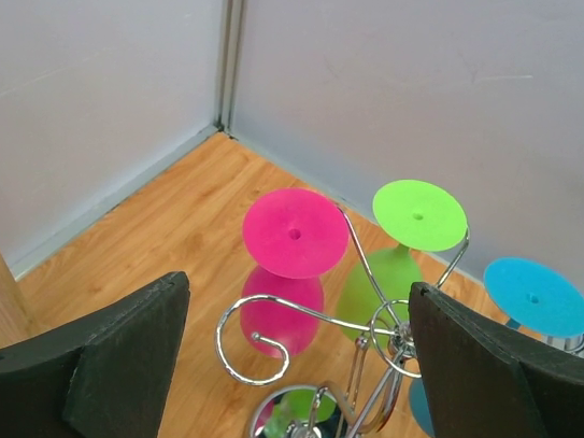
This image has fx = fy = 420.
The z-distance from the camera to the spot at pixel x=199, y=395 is 529 mm.
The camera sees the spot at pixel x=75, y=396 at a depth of 76 mm.
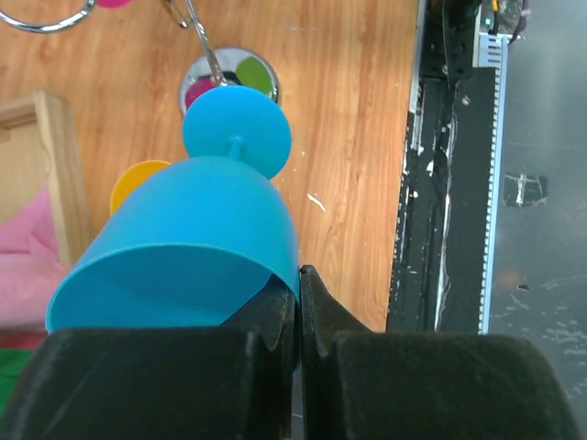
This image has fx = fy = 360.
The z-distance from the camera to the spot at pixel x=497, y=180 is 480 mm.
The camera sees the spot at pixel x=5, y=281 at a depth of 370 mm.
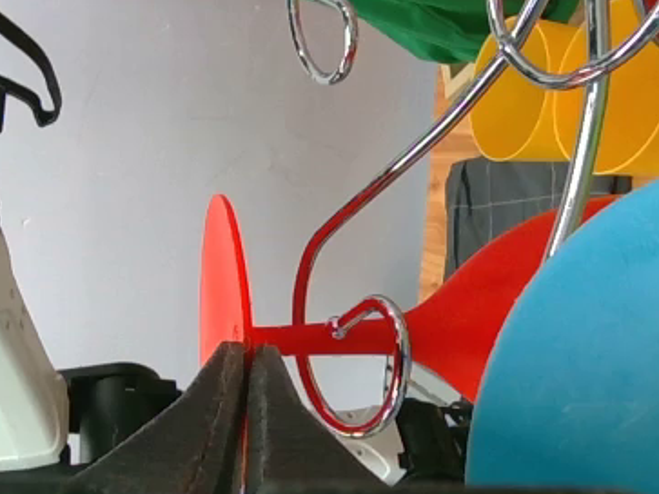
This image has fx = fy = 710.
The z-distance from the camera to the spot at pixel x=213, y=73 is 849 mm.
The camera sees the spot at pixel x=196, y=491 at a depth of 74 mm.
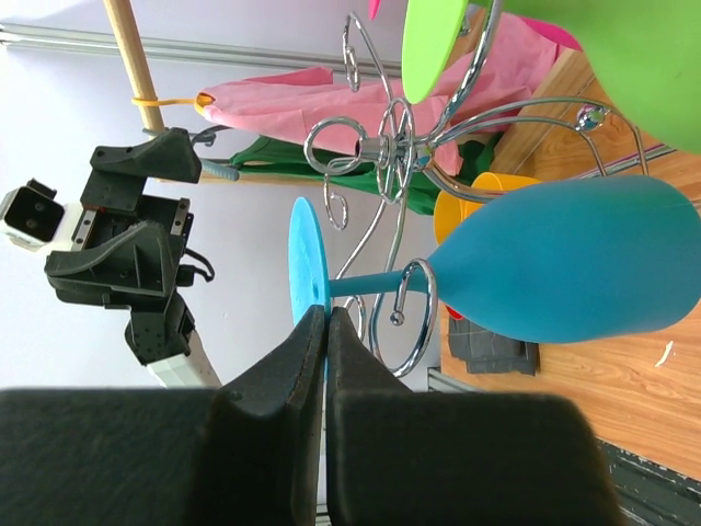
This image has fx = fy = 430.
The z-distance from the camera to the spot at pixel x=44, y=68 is 894 mm.
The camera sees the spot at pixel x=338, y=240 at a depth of 1001 mm.
